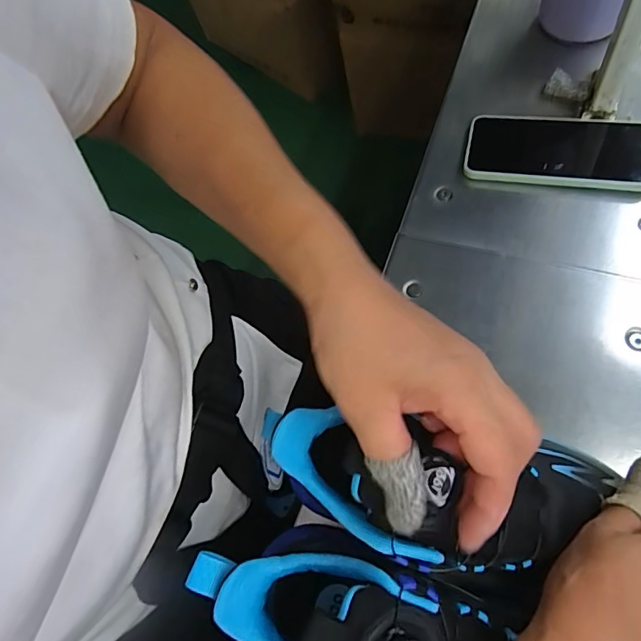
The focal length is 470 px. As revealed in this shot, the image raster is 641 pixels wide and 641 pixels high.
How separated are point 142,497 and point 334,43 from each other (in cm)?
138.9

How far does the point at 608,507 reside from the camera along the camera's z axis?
24.5 cm

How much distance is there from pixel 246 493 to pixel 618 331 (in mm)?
311

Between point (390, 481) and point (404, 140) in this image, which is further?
point (404, 140)

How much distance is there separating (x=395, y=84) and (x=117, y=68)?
1109mm

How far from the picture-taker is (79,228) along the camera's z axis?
0.566 ft

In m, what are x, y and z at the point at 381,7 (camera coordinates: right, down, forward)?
(0.141, -0.708, 0.993)

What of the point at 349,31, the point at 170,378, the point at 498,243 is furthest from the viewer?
the point at 349,31

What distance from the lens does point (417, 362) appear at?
0.638 ft

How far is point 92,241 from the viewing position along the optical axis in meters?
0.177

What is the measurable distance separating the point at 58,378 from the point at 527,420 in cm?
19.5

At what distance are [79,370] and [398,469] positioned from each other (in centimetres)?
13.3

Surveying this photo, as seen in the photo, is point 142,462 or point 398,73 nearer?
point 142,462

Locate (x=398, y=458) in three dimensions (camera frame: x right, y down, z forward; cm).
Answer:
(3.5, 5.8, 20.4)

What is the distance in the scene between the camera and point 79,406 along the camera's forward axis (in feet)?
0.616

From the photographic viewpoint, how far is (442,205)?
0.429 metres

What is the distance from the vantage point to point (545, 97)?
17.28 inches

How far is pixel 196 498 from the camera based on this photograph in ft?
1.059

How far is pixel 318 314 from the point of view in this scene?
21.2 cm

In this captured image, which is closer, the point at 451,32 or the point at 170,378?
the point at 170,378

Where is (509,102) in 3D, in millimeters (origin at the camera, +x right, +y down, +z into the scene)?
(193, -223, 445)

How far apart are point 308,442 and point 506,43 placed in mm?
538

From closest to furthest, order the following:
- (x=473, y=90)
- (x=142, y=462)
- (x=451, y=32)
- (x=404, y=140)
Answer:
(x=142, y=462), (x=473, y=90), (x=451, y=32), (x=404, y=140)
